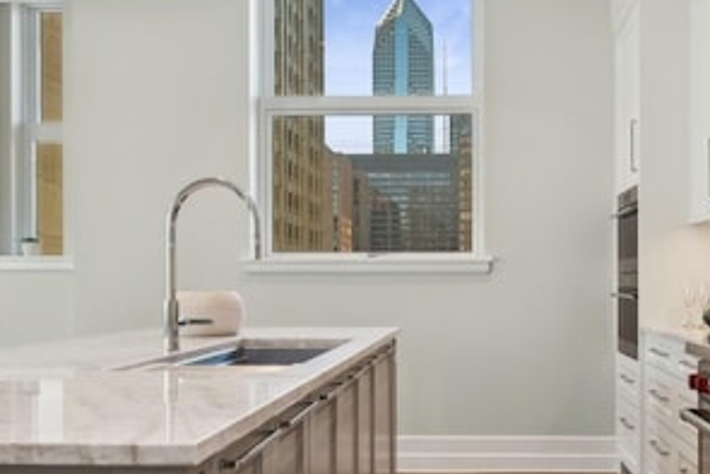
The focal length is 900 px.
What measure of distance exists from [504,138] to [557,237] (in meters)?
0.64

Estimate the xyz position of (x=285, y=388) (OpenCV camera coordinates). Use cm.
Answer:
(-14, 30, 179)

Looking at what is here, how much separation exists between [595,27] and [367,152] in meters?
1.52

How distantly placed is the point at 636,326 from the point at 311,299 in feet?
6.32

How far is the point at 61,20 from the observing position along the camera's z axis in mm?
6138

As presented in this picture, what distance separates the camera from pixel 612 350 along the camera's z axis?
4987 mm

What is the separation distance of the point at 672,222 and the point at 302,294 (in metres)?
2.18

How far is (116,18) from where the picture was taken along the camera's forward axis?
555cm

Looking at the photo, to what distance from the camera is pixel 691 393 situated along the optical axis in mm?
3265

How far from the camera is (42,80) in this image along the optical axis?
618cm

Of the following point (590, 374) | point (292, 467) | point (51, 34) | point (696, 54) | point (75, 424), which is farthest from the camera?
point (51, 34)

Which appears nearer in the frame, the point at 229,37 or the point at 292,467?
the point at 292,467

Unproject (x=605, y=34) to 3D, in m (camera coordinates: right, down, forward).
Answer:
(1.43, -1.15, 5.12)

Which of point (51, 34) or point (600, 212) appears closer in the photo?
point (600, 212)

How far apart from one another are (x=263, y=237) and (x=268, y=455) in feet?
12.7

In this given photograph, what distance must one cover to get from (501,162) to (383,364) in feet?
6.05

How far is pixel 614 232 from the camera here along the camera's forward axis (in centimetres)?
502

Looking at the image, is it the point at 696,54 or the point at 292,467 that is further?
the point at 696,54

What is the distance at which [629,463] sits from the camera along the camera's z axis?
446 centimetres

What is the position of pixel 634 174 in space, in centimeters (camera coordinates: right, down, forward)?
(141, -32, 449)

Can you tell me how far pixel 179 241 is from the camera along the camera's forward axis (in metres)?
5.39

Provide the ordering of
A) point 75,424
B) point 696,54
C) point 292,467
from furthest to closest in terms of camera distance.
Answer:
point 696,54 > point 292,467 > point 75,424

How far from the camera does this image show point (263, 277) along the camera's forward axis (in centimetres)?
536
